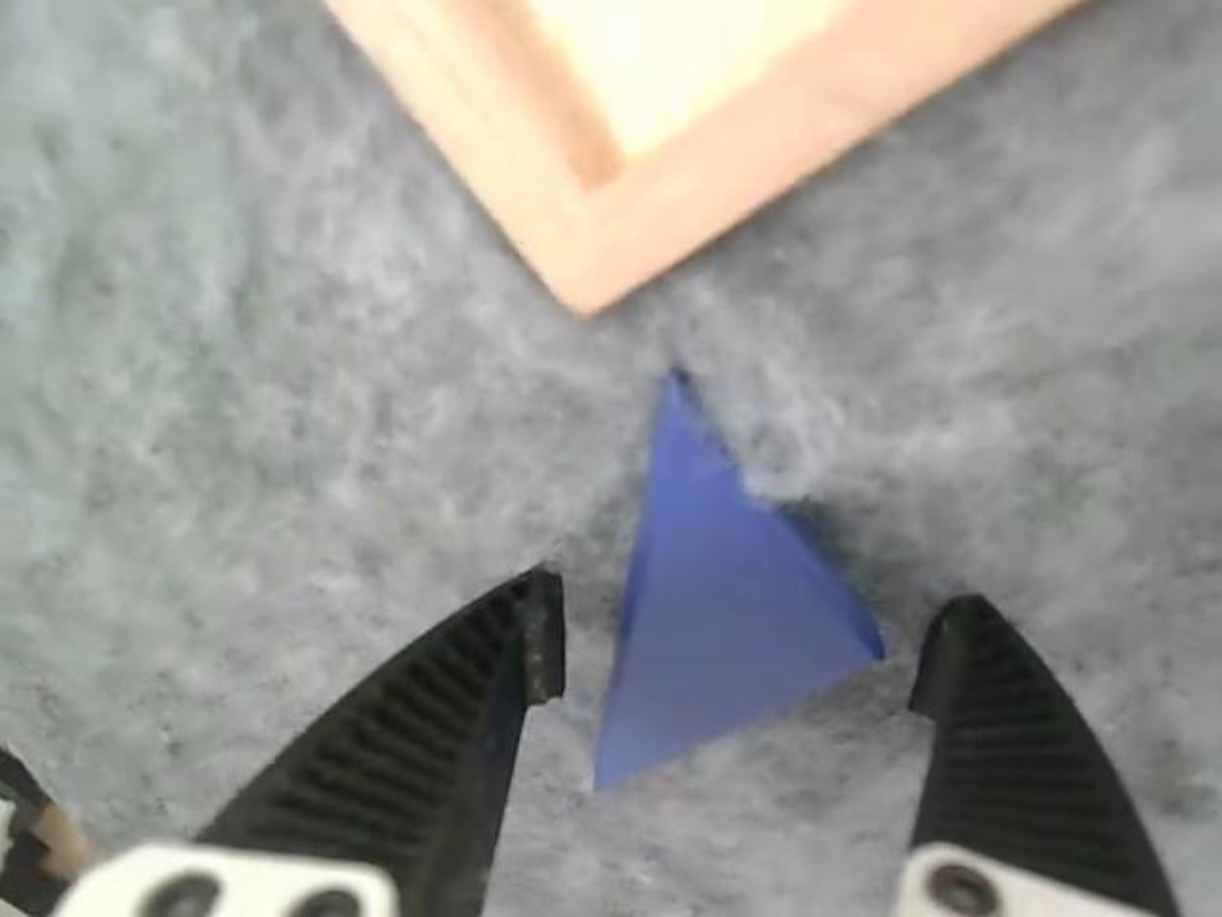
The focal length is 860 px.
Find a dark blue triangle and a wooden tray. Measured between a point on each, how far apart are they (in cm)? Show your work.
Dark blue triangle: pixel (739, 621), depth ≈ 11.1 cm
Wooden tray: pixel (617, 128), depth ≈ 8.7 cm
Difference across the image ≈ 5.6 cm
Depth difference = 11.1 − 8.7 = 2.4 cm
Total distance = √(difference across the image² + depth difference²) = √(5.6² + 2.4²) = 6.1 cm
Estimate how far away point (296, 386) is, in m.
0.110
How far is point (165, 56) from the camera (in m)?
0.091
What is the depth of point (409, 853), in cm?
7.8
